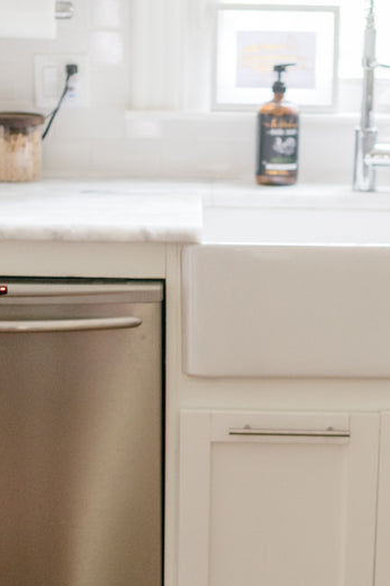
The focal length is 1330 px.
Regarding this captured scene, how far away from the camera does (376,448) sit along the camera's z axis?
248 cm

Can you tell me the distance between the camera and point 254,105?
3.11 metres

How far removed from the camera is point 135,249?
2.43 m

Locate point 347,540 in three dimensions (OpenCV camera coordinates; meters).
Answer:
(0.29, 0.47, 2.51)

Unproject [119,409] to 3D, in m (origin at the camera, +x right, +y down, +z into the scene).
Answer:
(-0.14, 0.22, 2.45)

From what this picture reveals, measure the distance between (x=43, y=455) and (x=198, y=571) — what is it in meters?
0.38

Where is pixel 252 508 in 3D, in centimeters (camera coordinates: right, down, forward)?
(11, 41, 251)

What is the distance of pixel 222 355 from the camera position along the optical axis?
95.6 inches

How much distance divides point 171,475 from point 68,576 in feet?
0.90

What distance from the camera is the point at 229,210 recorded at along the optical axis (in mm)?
2886

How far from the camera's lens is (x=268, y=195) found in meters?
2.91

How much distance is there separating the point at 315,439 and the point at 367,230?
2.05ft

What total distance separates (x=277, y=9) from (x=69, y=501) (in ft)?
4.12

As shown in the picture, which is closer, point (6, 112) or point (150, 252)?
point (150, 252)

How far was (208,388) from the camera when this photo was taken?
2.47m

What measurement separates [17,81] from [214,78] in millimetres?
449

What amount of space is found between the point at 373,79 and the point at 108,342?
948 millimetres

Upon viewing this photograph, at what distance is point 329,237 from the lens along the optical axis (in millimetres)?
2910

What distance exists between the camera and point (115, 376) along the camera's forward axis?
8.00 ft

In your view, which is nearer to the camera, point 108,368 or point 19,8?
point 108,368

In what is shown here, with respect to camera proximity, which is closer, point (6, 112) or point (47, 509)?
point (47, 509)
